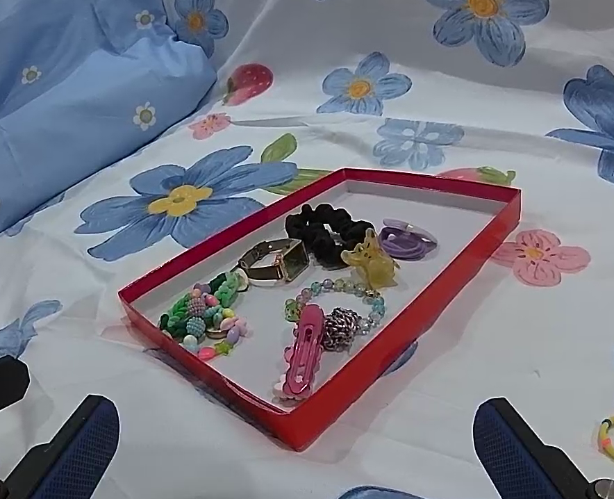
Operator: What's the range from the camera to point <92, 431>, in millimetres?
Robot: 87 mm
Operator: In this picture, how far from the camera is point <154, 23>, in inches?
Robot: 32.7 in
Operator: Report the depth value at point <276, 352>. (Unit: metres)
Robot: 0.265 m
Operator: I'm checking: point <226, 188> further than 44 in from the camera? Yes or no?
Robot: no
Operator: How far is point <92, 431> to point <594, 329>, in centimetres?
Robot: 26.7 cm
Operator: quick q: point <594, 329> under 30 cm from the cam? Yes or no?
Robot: yes
